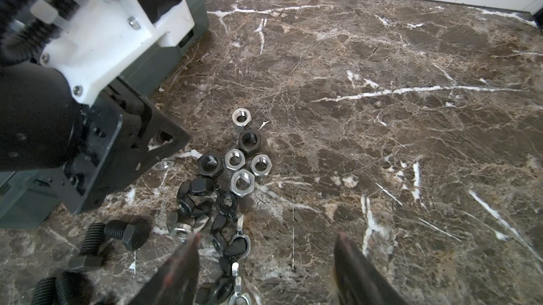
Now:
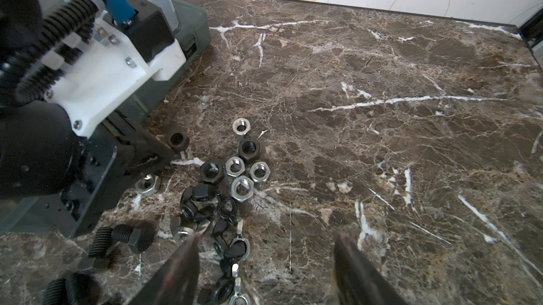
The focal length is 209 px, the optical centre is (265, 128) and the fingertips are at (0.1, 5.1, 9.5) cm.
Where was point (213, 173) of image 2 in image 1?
[212, 167]
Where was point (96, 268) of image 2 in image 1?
[88, 266]
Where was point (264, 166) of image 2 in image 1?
[265, 159]
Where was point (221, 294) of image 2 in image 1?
[220, 293]
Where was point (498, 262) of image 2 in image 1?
[510, 260]
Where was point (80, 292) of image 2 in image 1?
[71, 291]
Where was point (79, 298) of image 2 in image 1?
[70, 297]
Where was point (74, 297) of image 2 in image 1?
[65, 296]
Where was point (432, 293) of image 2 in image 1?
[441, 292]
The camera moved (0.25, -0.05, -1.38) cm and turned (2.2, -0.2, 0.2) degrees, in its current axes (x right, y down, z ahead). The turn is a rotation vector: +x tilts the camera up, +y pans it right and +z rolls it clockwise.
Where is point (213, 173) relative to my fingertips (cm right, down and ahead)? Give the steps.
Match in image 1: (212, 167)
Lens distortion: small
With the camera's turn undone = (212, 167) rotated by (-2.2, 0.2, -0.2) degrees = (213, 176)
Shift in y = 176 - 173 = 3 px, too small to triangulate
Depth ≈ 23.4 cm
Right of the camera ≈ -5.8 cm
Down from the camera ≈ 4.7 cm
Offset = (right, down, depth) - fingertips = (-5.8, 4.7, 23.4) - (0.1, 5.1, 9.5) = (-5.9, -0.4, 13.9) cm
If I closed now, would that point be between the fingertips? no
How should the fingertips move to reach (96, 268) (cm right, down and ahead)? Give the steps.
Match in image 1: (88, 266)
Lens distortion: small
With the camera's turn undone = (88, 266) rotated by (-2.2, 0.2, -0.2) degrees = (85, 278)
Shift in x = 85 - 96 = -11 px
Pixels from centre = 85 - 265 = -180 px
Depth = (focal length · move right - pixels from centre · move ahead) / shift = (209 · 0.25 - (-180) · (-1.38)) / (-11) = (52.25 - 248.4) / (-11) = -196.15 / (-11) = 17.8 cm
Right of the camera ≈ -14.4 cm
Down from the camera ≈ 11.1 cm
Offset = (right, down, depth) - fingertips = (-14.4, 11.1, 17.8) - (0.1, 5.1, 9.5) = (-14.5, 6.0, 8.3) cm
If I closed now, would that point be between the fingertips? no
